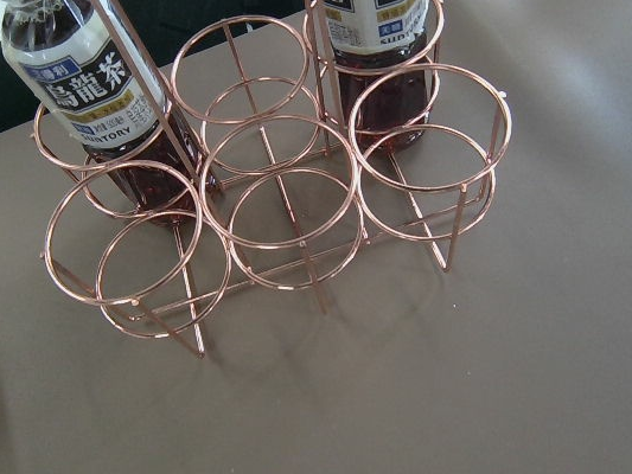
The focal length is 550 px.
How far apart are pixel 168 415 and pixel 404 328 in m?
0.17

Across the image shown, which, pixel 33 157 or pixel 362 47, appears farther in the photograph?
pixel 33 157

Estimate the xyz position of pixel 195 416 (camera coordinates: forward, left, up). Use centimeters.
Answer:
(36.2, 7.9, -11.8)

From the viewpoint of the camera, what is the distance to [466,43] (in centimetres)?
46.9

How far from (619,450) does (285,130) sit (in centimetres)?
32.5

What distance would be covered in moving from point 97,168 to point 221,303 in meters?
0.13

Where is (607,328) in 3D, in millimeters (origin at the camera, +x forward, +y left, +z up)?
(353, -187, -59)

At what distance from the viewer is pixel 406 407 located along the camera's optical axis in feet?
1.14

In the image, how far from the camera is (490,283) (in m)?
0.38

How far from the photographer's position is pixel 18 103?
0.52m

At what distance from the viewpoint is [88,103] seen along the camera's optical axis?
0.30 metres

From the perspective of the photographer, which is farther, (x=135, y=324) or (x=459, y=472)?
(x=135, y=324)

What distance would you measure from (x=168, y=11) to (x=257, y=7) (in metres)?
0.09

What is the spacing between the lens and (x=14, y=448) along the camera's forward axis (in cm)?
36.7

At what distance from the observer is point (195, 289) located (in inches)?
15.83

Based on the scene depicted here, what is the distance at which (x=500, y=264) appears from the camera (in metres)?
0.38

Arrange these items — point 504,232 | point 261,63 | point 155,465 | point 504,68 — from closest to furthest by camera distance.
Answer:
point 155,465, point 504,232, point 504,68, point 261,63
